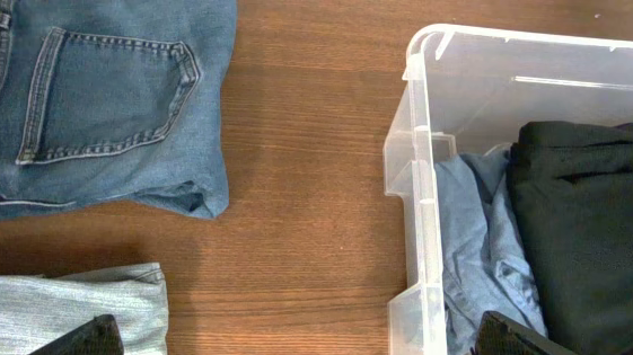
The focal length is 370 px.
Question: In an upside-down mirrored copy of this picture, flipped only top to bottom, which half holds the part of the black garment located at (583, 179): left or right?
Answer: right

Question: If a crop mistakenly cut the part of the blue-grey garment located at (81, 79) out of the photo, which half was removed, right or left?
Answer: left

Question: Which way should the black garment located at (583, 179) slide to reach the nearer side edge of the photo, left or right?
Answer: right

